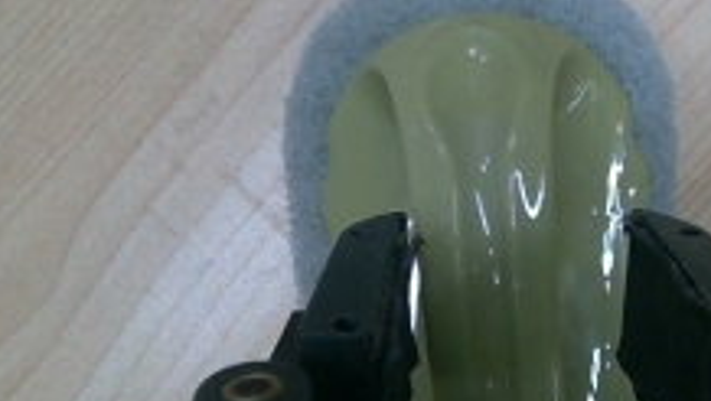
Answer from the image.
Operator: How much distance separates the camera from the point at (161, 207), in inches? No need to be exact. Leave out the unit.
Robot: 7
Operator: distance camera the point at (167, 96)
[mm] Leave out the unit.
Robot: 172
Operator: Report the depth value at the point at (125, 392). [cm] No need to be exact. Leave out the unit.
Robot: 18
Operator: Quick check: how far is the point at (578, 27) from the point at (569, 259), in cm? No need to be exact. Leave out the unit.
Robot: 7
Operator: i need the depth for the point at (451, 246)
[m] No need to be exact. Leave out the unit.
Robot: 0.10
